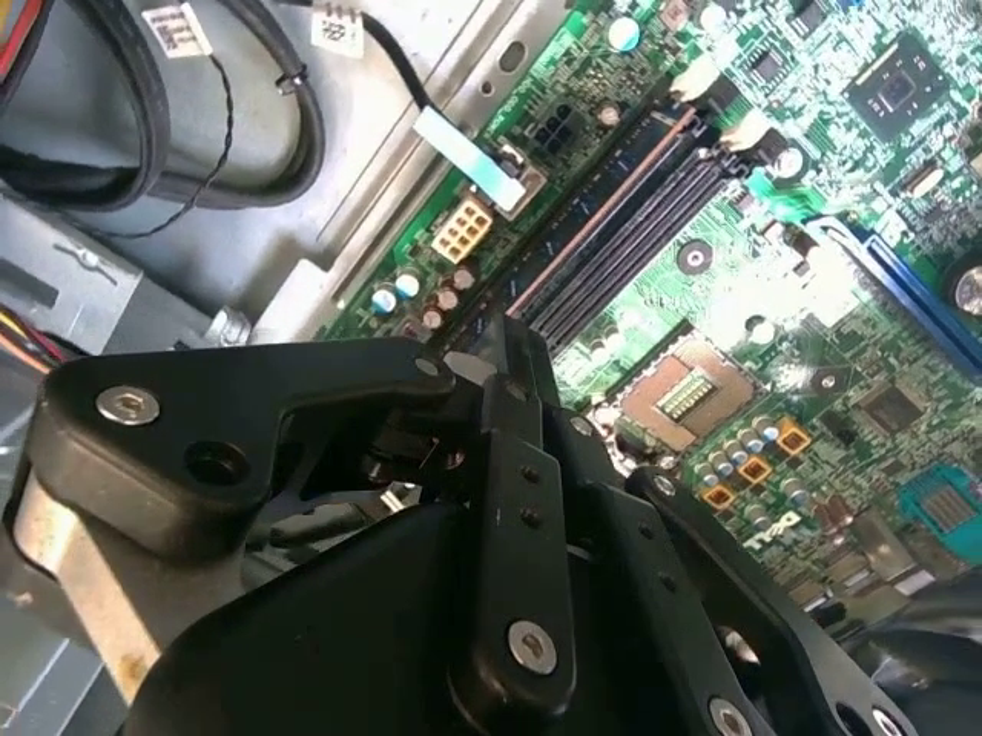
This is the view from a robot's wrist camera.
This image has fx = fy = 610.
The length of the small white connector located at column 462, row 233 is about 0.020 m.
The estimated width of the small white connector located at column 462, row 233 is 0.012 m.
From the lens, the ram located at column 591, row 215 is about 0.163 m away.
